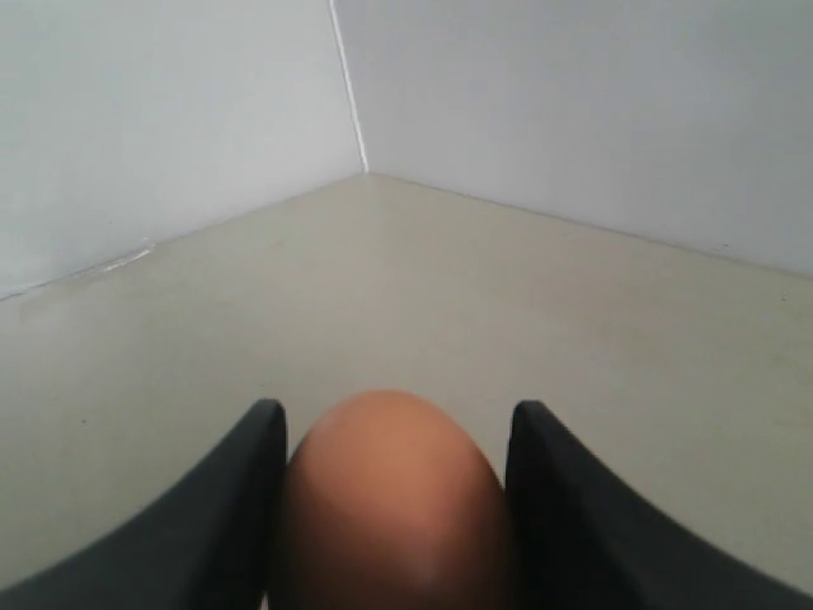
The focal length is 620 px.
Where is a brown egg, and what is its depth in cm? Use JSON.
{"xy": [396, 517], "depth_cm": 9.0}
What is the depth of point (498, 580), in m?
0.093
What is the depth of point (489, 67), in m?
0.444
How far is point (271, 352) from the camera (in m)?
0.346
